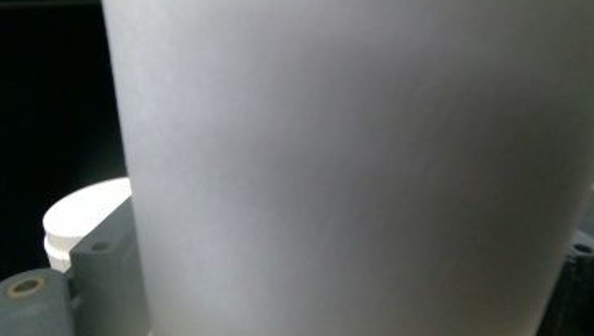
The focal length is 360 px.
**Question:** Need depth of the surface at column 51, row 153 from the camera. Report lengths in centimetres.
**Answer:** About 102.2 centimetres.

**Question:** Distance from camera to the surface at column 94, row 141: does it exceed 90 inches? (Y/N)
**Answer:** N

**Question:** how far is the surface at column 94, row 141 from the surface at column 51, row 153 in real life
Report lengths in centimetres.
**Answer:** Somewhere around 13.2 centimetres.

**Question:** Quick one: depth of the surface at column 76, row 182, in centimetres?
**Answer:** Close to 108.6 centimetres.

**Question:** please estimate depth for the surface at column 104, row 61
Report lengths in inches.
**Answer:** 44.7 inches from the camera.

